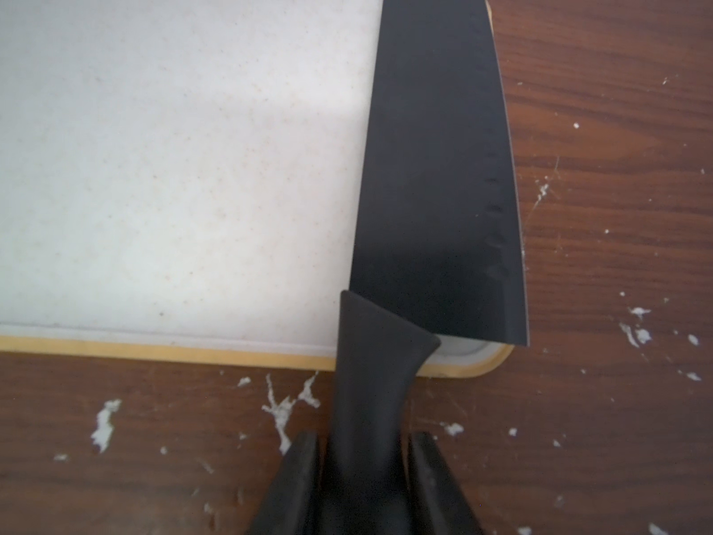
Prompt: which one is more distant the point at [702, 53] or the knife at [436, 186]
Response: point at [702, 53]

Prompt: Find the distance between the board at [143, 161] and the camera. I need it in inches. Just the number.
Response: 4.9

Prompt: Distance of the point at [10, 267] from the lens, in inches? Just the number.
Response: 4.2

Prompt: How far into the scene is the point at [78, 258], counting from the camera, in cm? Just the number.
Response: 11.0

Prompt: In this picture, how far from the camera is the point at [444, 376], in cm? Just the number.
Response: 11.6

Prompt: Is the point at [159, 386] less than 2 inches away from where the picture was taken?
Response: No.

